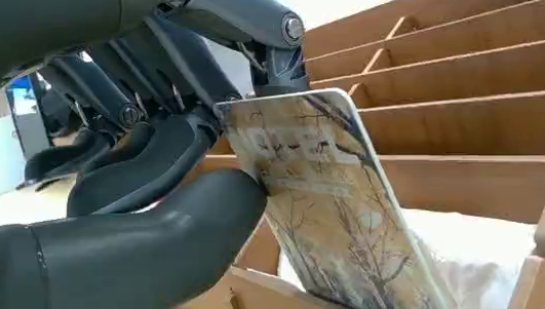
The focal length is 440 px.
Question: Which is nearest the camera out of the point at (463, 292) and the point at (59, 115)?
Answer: point at (463, 292)

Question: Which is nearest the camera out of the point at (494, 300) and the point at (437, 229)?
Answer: point at (494, 300)

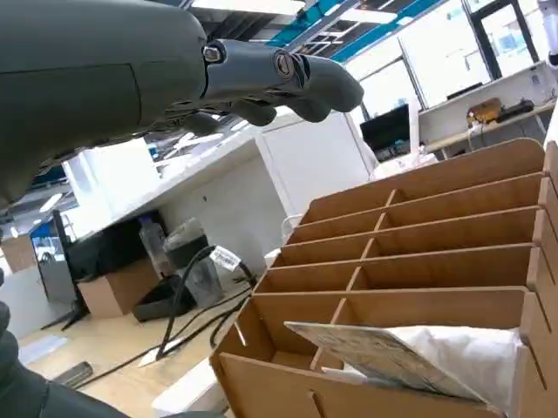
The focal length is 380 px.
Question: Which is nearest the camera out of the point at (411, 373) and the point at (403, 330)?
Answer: point at (411, 373)

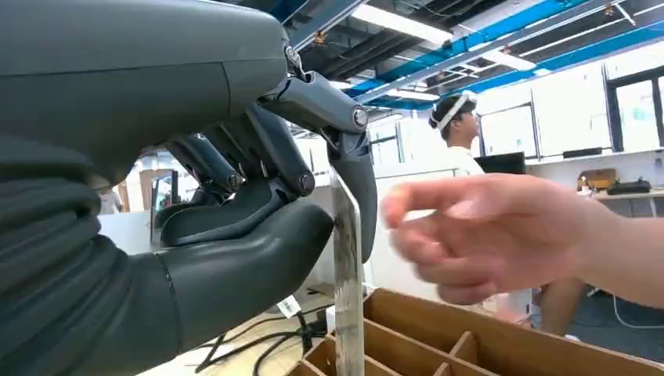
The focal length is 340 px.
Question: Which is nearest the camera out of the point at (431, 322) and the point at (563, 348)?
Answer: point at (563, 348)

